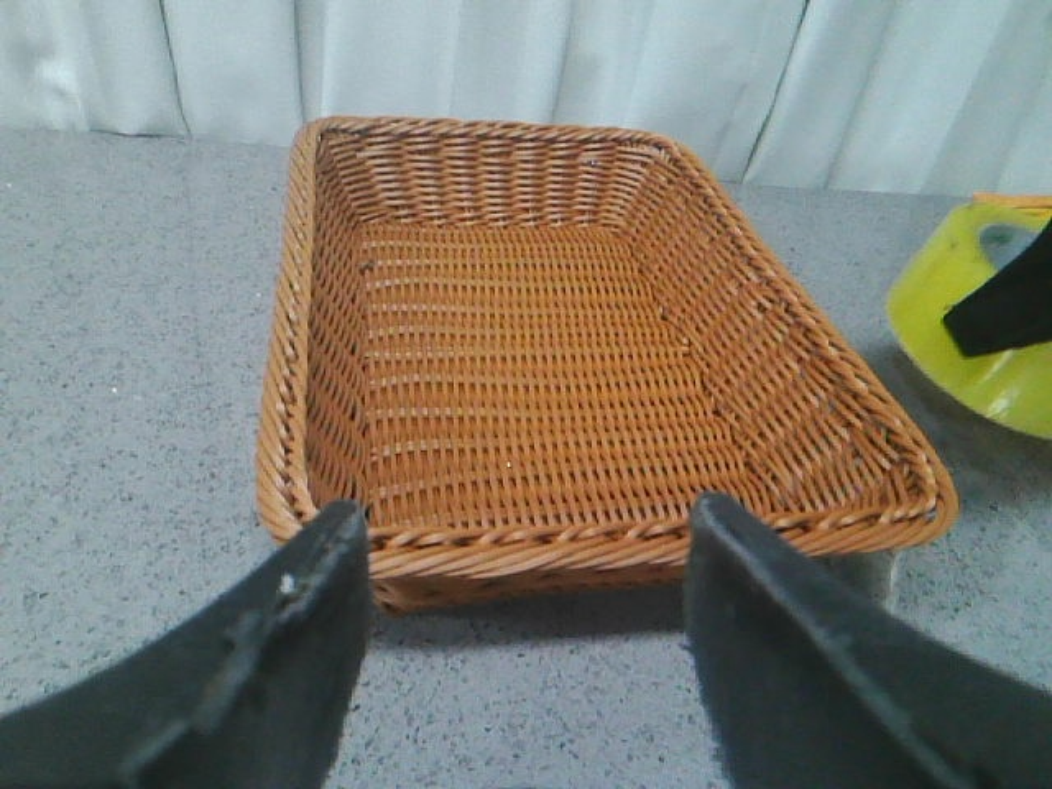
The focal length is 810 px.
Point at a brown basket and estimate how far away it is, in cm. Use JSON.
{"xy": [543, 329], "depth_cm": 43.3}
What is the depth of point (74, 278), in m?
0.43
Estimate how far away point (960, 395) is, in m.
0.37
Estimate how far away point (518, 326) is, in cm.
43.3
